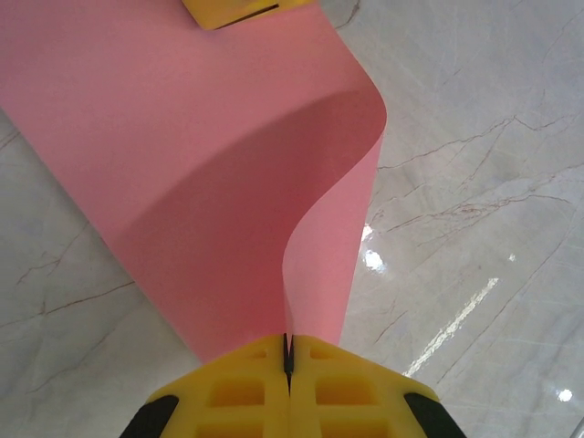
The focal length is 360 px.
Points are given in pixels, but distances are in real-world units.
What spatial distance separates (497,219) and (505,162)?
0.084 ft

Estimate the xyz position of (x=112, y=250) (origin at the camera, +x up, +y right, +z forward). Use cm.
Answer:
(-0.9, -4.9, 10.1)

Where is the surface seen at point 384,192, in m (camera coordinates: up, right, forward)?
(0.010, 0.037, 0.135)

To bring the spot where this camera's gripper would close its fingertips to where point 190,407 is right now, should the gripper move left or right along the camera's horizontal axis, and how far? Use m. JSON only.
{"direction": "left", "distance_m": 0.017}

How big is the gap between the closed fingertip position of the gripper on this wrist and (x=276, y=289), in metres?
0.030

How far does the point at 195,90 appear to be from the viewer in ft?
0.350

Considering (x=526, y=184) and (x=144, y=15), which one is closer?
(x=144, y=15)

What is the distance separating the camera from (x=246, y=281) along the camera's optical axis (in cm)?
11.6

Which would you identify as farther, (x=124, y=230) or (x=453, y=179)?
(x=453, y=179)

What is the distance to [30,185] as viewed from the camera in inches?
3.66

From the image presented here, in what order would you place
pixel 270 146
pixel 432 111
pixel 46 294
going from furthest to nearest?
pixel 432 111 → pixel 270 146 → pixel 46 294

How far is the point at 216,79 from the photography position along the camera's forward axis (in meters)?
0.109

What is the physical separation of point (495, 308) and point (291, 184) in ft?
0.378

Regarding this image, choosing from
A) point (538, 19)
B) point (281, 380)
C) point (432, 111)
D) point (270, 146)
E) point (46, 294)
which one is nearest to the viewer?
point (281, 380)

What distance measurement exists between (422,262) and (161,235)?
0.328 ft

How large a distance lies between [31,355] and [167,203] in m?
0.054

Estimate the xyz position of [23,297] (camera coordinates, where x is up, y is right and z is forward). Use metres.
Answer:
(-0.020, -0.070, 0.094)

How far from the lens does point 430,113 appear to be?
0.141 m

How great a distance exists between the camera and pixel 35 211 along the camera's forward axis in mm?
94

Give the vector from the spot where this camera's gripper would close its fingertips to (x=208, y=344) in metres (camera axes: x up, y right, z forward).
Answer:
(-0.004, -0.025, 0.020)

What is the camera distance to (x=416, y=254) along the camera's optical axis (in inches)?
5.62

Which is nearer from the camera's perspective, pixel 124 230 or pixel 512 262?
pixel 124 230

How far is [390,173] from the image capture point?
13.6 cm

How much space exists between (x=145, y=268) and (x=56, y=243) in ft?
0.079

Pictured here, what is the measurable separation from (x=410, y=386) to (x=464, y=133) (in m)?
0.119

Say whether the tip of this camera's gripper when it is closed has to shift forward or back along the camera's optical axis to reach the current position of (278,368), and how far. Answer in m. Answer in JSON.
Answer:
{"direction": "back", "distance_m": 0.021}

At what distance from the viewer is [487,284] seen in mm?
159
